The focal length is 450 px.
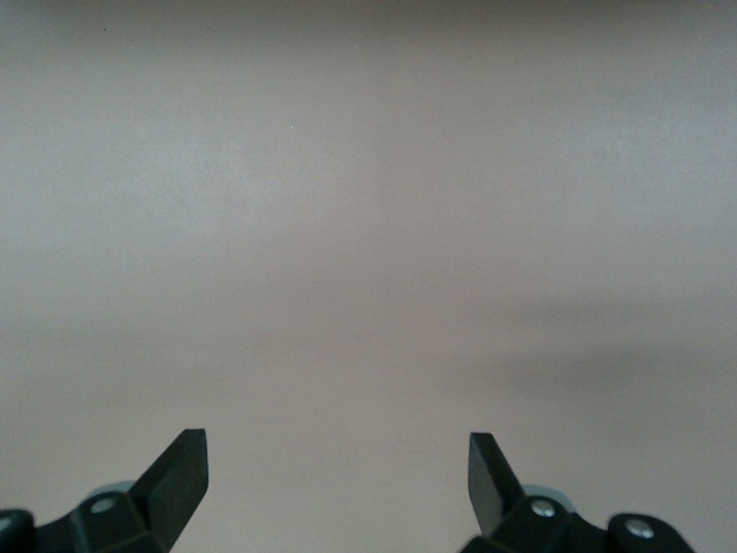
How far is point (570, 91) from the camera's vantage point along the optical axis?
1.762 ft

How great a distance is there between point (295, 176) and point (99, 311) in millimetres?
331

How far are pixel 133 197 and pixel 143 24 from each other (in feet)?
0.708

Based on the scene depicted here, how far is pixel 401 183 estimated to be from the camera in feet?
1.850

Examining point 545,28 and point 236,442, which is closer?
point 545,28

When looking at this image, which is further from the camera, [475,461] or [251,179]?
[251,179]

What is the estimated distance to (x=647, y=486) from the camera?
0.600 metres

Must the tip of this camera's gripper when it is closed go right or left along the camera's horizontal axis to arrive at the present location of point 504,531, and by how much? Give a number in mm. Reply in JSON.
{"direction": "right", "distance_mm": 40}

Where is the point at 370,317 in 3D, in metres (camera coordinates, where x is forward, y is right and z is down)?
(0.590, -0.002, 0.052)

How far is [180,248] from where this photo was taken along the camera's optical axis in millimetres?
591

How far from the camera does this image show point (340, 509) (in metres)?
0.630

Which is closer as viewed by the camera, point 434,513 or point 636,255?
point 636,255

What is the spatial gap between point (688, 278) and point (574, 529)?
58.4 centimetres

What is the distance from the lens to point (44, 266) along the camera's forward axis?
1.983ft

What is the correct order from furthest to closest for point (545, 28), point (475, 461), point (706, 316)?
point (706, 316) > point (545, 28) > point (475, 461)

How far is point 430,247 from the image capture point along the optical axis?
22.57 inches

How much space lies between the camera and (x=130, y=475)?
0.640 m

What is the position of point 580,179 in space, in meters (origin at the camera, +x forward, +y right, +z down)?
(0.551, 0.261, -0.123)

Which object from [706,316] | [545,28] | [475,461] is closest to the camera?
[475,461]

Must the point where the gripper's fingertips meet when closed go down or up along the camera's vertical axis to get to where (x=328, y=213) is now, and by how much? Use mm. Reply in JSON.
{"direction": "up", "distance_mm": 143}

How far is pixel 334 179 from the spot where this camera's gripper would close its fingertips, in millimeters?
446

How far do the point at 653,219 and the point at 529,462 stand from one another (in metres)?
0.357

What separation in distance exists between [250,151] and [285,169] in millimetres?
50

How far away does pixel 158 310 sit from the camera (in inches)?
23.80

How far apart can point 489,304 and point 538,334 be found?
0.075 meters

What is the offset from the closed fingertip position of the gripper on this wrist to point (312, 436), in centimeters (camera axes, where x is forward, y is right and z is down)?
(45.3, -7.1, 15.9)

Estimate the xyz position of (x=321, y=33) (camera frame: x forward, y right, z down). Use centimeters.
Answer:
(54.4, -6.1, -30.0)
